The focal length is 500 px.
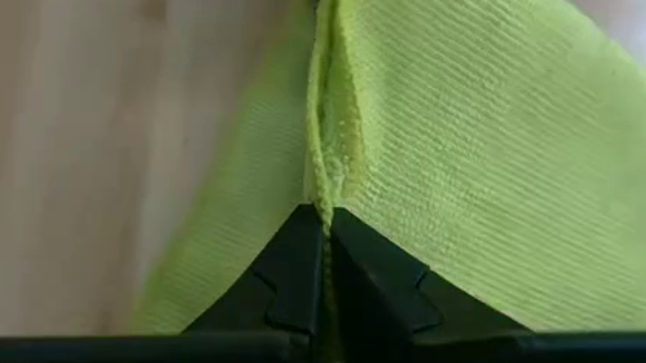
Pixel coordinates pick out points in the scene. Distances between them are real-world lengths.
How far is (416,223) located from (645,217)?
0.299 feet

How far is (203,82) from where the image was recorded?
0.172 metres

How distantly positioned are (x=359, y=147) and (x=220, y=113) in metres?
0.068

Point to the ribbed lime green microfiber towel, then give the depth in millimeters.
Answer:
(490, 128), 141 millimeters

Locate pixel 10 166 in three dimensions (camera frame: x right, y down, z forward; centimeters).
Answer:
(-9.9, -0.5, 15.2)

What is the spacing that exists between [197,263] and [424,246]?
0.229 feet

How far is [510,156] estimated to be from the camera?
0.145 metres

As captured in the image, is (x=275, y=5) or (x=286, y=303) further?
(x=275, y=5)

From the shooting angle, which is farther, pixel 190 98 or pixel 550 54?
pixel 190 98

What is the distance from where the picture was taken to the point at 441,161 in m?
0.136

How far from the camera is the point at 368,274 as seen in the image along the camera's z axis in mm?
77

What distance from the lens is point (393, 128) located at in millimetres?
128

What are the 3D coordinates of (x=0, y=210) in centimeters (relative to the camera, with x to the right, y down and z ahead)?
(-10.0, 0.9, 14.9)

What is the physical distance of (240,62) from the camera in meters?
0.176

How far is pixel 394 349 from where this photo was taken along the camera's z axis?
0.220 feet

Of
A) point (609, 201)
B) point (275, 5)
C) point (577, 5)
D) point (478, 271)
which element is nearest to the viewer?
point (478, 271)

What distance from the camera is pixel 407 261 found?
8.1 centimetres

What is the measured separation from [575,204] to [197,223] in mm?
116
